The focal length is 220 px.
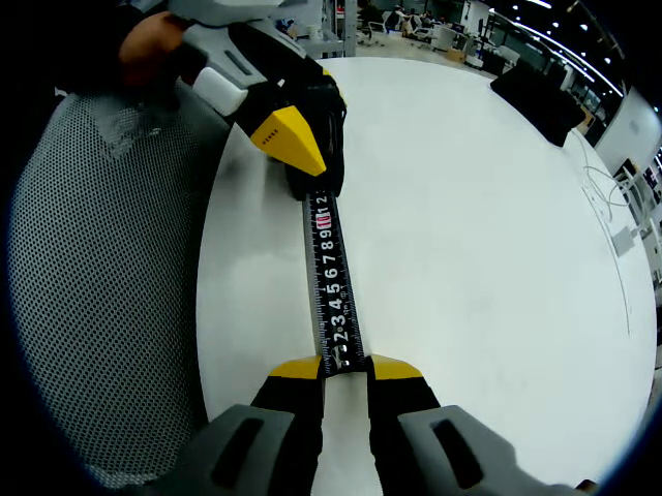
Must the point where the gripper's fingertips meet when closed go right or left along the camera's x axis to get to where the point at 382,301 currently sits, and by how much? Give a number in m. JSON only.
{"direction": "right", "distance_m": 0.025}

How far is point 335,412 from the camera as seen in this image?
0.367 ft

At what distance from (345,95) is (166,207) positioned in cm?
27.3

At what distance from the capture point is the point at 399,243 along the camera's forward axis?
159 millimetres

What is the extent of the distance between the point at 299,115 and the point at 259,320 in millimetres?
136

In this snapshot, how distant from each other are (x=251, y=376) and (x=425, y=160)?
0.240 meters

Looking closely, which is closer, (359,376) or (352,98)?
(359,376)

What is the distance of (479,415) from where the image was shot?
0.333 feet

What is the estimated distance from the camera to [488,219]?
0.549 feet

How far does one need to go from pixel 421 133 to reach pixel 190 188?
0.260 metres

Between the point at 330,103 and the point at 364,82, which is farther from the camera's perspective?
the point at 364,82

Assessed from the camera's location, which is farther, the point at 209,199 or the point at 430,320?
the point at 209,199

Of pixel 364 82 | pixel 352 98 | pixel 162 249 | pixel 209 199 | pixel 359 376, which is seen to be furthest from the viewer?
pixel 364 82

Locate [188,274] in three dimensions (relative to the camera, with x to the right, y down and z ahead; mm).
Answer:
(-133, 18, 162)

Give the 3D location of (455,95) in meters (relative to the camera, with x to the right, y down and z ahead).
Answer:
(0.211, -0.286, 0.278)

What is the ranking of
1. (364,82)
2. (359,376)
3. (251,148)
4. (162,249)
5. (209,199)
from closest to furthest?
(359,376), (162,249), (209,199), (251,148), (364,82)

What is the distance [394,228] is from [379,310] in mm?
64

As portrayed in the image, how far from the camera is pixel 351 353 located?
0.117 metres

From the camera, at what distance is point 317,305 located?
0.428 feet

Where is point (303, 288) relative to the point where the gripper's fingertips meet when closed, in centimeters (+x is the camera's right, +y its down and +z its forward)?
(-2.8, -3.8, 2.1)

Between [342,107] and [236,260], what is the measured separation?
0.139 m

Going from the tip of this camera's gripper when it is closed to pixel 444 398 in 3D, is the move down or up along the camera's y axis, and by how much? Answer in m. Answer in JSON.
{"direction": "down", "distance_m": 0.035}

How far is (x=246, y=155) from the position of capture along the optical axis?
0.206 m

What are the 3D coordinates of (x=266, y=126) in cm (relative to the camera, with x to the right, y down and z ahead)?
(-4.2, -7.4, 10.7)

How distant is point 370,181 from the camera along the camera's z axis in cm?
18.4

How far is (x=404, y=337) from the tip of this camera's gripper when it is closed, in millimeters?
40

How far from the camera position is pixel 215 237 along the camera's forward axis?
0.165 meters
